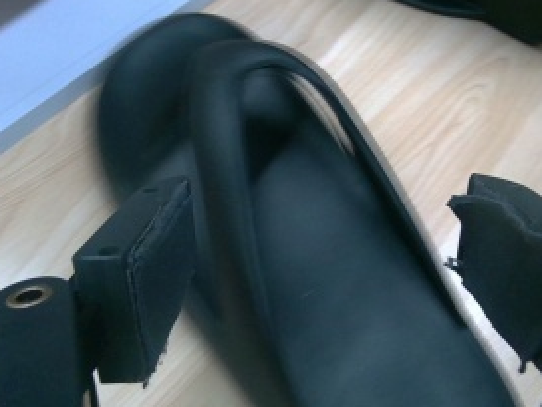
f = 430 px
Tell me how far into the scene the spot at 406,120 sits, measured from the camera. Around 26.4cm
Tell me how far into the scene the spot at 386,328 sits, measured from the camera. Around 20.1cm
Tell me how far into the scene the spot at 276,165 sits, measured from the camera. Around 23.4cm
